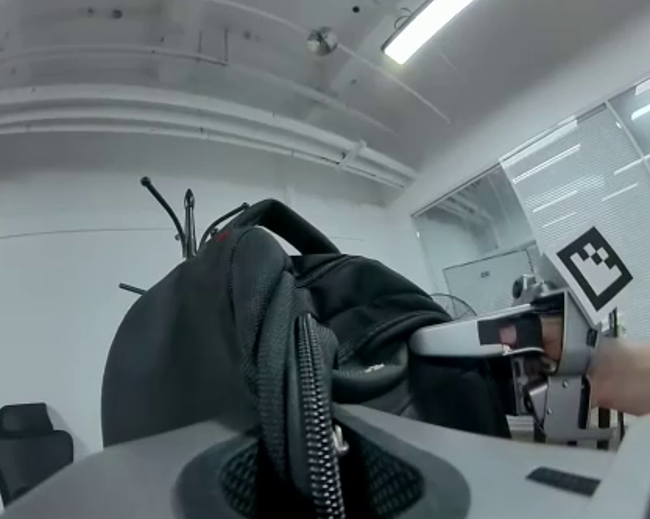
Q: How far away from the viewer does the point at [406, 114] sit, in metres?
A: 2.720
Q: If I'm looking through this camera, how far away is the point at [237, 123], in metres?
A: 1.498
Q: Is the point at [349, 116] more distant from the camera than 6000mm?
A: no
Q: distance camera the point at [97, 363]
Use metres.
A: 0.863
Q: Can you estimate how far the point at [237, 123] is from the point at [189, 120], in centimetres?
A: 32.9
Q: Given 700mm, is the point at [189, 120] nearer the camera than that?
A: no
